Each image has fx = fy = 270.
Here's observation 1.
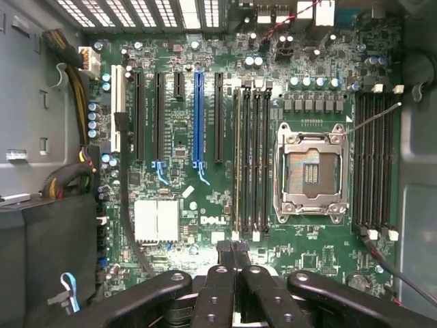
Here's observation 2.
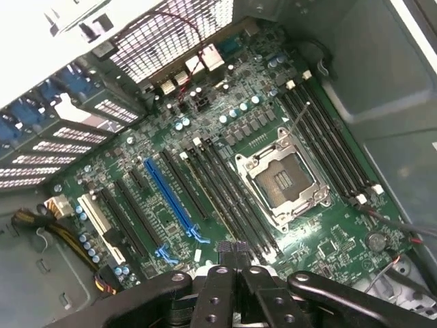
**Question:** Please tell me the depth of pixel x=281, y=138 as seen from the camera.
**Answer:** 0.295 metres

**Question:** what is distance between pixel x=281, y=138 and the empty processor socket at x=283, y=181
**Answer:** 0.047 metres

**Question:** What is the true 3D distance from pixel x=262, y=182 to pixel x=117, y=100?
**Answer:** 0.170 metres

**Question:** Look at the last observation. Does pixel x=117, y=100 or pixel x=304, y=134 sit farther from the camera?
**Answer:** pixel x=304, y=134

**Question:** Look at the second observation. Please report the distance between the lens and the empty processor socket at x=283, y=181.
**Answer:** 0.298 metres

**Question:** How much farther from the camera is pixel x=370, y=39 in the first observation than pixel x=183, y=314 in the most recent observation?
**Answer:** 0.179 metres

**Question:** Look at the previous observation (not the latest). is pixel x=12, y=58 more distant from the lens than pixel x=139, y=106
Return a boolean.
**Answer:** false

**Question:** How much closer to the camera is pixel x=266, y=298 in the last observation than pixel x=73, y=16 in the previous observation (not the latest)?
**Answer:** 0.157 metres

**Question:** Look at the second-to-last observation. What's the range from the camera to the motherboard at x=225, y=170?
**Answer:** 0.277 metres

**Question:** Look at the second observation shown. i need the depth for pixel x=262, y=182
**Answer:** 0.298 metres

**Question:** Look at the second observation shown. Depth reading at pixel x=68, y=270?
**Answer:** 0.273 metres

